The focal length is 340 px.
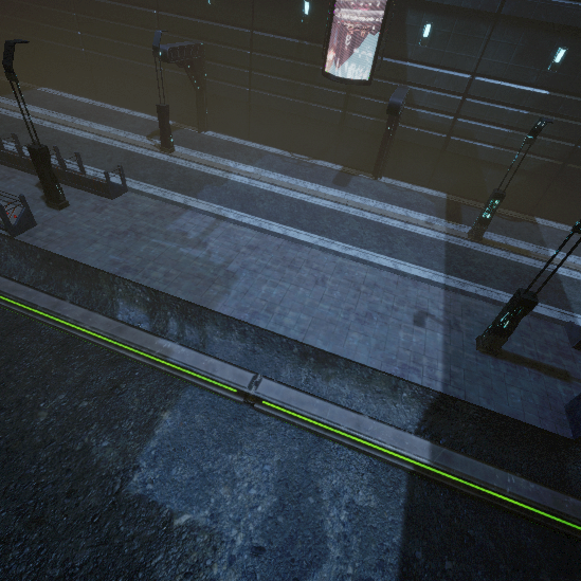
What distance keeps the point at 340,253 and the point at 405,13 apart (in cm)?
1236

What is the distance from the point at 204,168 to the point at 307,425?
15.0 m

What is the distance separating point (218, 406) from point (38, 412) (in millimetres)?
4687

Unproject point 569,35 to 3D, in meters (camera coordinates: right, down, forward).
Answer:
(12.31, -11.22, 14.70)

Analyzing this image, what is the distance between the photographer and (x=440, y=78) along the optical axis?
671 inches

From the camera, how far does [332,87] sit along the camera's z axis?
62.5ft

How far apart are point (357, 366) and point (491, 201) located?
1111 cm

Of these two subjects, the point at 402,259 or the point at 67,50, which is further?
the point at 67,50

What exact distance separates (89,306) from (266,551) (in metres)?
9.35

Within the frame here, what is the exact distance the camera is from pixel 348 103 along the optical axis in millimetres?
19165

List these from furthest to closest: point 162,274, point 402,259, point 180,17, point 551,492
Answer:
point 180,17 > point 402,259 > point 162,274 > point 551,492

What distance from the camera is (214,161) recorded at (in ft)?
64.8

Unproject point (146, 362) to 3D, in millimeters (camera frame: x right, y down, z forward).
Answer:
(-4383, 2201, 10422)

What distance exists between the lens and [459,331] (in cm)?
1170

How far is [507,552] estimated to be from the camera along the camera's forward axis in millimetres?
7942

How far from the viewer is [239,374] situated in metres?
9.87

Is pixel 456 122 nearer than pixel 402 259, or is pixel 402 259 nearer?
pixel 402 259

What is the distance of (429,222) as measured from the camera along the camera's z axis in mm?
17284

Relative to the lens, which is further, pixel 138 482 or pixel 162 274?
pixel 162 274

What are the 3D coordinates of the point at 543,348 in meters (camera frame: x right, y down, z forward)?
(8.78, 2.02, 11.57)

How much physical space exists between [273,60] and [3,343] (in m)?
18.7

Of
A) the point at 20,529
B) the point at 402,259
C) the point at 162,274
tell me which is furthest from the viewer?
the point at 402,259

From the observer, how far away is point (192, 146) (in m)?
20.9
